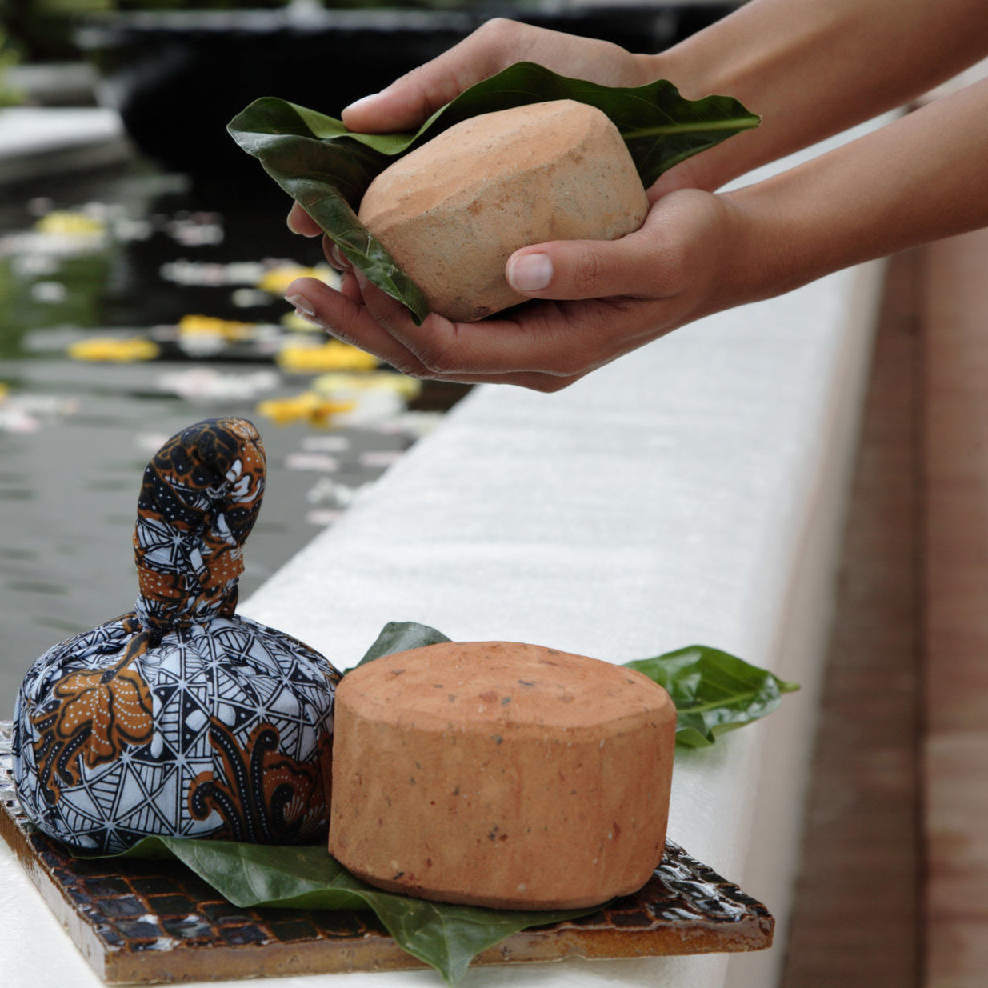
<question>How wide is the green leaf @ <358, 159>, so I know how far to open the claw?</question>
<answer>The span of the green leaf @ <358, 159> from edge to edge is 3.2 inches.</answer>
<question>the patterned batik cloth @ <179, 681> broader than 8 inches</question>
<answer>no</answer>
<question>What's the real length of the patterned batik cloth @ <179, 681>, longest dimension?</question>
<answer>From one end to the other, the patterned batik cloth @ <179, 681> is roughly 5.6 inches.</answer>
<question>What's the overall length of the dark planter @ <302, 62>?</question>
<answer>The actual length of the dark planter @ <302, 62> is close to 38.0 inches.</answer>
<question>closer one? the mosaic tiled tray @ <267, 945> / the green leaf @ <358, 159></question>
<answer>Weighing the mosaic tiled tray @ <267, 945> against the green leaf @ <358, 159> for camera distance, the nearer is the mosaic tiled tray.</answer>
